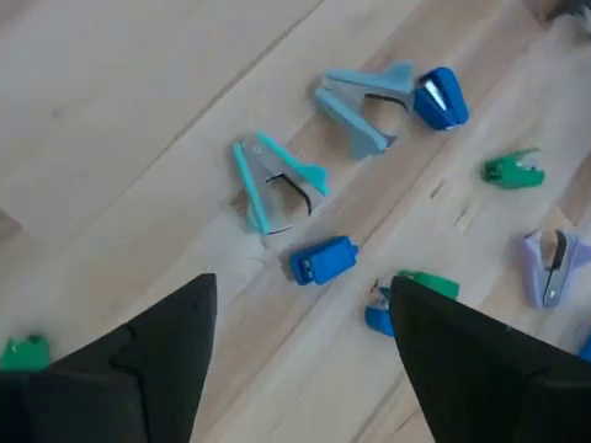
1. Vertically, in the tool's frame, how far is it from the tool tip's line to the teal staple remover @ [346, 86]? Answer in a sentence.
The teal staple remover @ [346, 86] is 4.9 cm up.
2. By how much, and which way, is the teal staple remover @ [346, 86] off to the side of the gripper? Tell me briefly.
3.6 cm to the right.
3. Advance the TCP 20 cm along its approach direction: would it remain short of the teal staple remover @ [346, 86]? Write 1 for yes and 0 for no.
0
